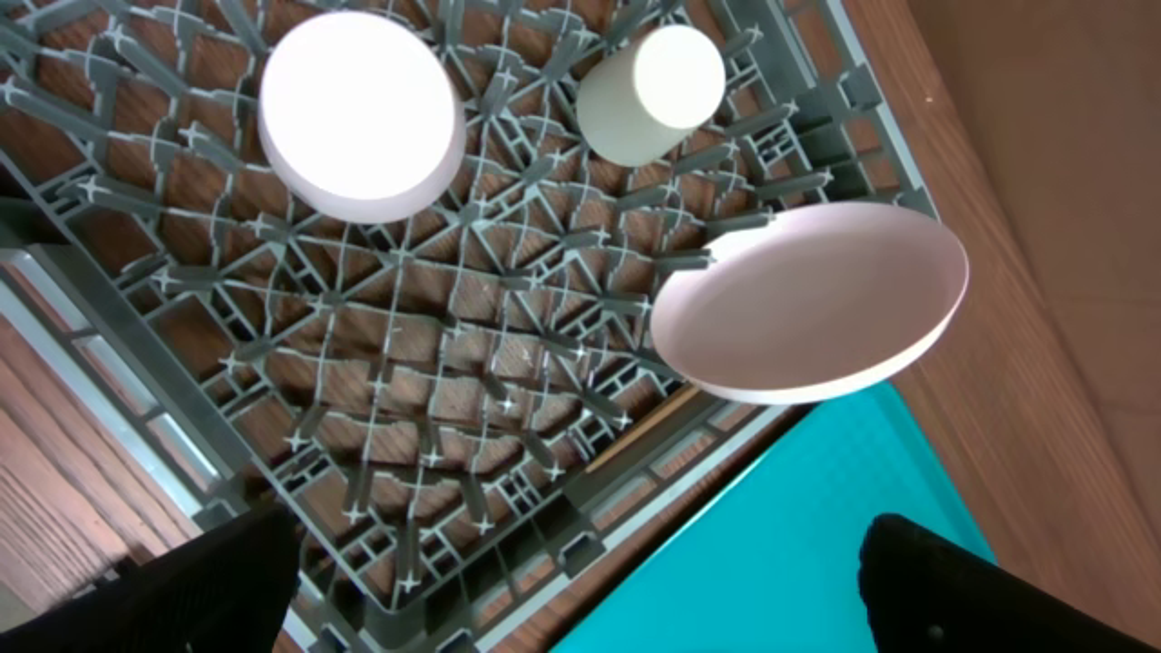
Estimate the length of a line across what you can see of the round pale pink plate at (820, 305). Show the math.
Real span ≈ 17.9 cm
Edges: (665, 362), (961, 245)
Span in the image = √((961 - 665)² + (362 - 245)²) = 318 px
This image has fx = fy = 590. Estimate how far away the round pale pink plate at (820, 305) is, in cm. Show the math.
Distance = focal length · real span / span in the image = 590 · 17.9 / 318 = 33.2 cm
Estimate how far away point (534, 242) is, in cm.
42.6
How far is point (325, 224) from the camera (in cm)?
38.5
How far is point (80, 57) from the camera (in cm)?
33.7
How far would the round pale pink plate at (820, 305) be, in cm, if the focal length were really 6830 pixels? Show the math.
Distance = focal length · real span / span in the image = 6830 · 17.9 / 318 = 384.5 cm
